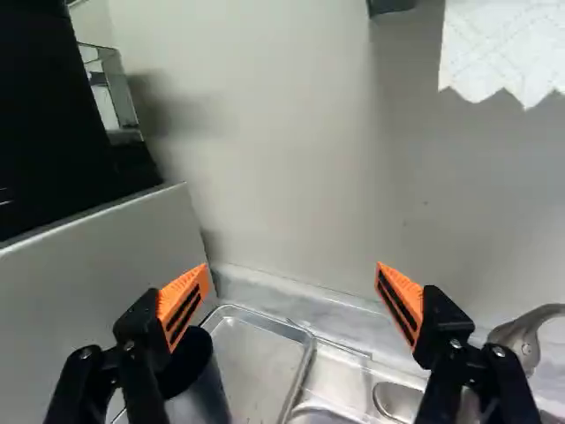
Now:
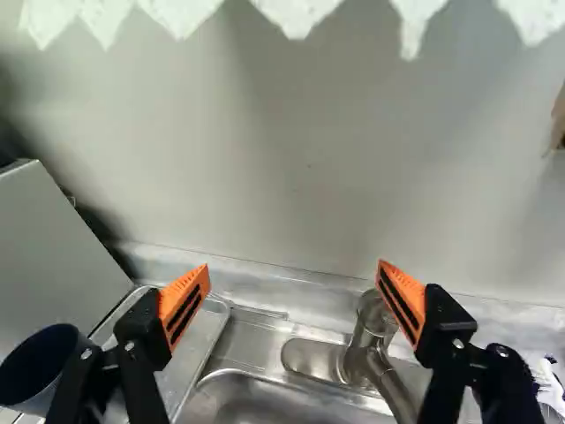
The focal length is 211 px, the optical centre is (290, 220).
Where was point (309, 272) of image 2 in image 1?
hidden
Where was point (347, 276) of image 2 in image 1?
hidden
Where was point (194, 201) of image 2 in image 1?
[298, 229]
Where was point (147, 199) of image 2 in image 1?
[253, 224]
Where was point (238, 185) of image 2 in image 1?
[348, 217]
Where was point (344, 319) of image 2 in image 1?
hidden
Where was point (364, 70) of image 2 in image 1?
[496, 127]
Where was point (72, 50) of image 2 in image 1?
[233, 104]
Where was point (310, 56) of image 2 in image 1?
[447, 115]
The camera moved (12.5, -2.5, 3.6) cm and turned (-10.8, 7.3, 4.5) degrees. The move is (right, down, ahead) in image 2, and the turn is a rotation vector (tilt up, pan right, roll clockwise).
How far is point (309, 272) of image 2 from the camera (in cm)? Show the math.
Match in image 1: hidden, so can't triangulate
Depth by eye ~ 39.4 cm
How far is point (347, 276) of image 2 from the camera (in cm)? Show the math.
Match in image 1: hidden, so can't triangulate
Depth by eye ~ 38.0 cm
